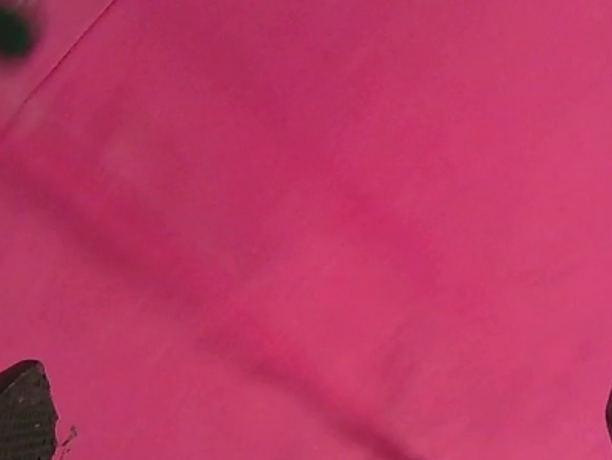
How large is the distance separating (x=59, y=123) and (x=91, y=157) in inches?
0.55

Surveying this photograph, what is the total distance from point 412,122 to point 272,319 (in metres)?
0.088

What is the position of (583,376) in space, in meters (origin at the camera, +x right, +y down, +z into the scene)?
(0.118, 0.062, 0.257)

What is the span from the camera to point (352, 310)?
222 millimetres

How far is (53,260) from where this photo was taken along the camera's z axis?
191 mm

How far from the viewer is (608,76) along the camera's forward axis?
0.246m

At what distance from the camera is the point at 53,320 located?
0.632 feet

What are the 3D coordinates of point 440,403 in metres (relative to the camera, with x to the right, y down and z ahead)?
(0.052, 0.067, 0.237)

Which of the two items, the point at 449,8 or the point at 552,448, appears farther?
the point at 552,448

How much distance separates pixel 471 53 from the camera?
0.742ft

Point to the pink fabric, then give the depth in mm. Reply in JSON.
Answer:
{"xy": [339, 196], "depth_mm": 215}

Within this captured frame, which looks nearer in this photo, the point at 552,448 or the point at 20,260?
the point at 20,260

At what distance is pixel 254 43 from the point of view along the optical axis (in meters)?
0.201

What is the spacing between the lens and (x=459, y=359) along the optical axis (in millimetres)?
238

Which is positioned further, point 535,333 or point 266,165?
point 535,333

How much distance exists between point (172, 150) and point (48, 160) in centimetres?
3.8

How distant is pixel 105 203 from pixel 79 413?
6.7 cm

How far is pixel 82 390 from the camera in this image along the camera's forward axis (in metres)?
0.197
